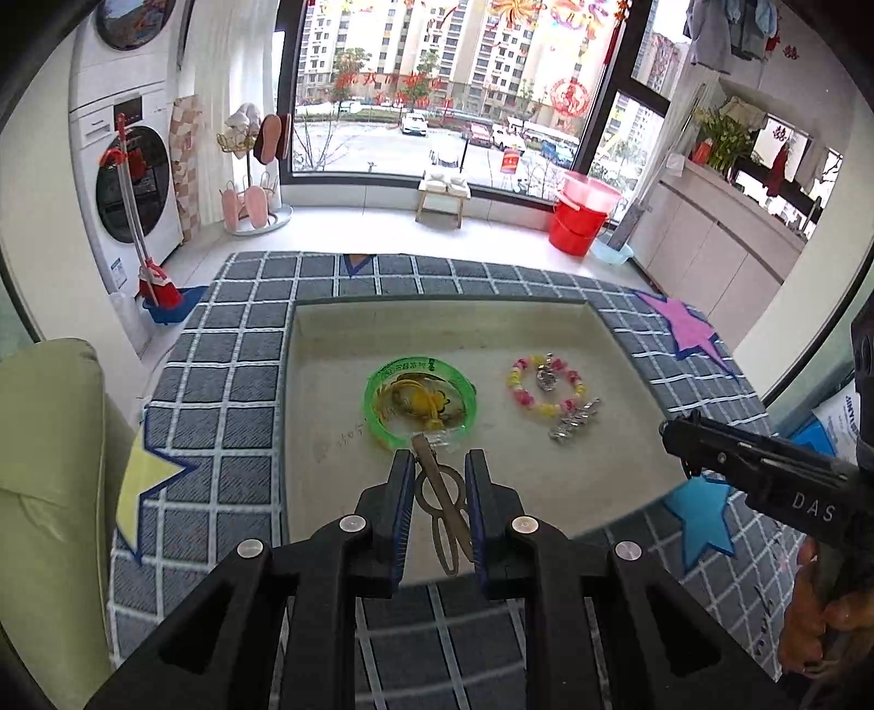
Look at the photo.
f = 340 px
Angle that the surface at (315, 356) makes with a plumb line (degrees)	88
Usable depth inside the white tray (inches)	0.9
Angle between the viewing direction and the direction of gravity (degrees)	45
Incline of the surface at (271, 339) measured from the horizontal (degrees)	0
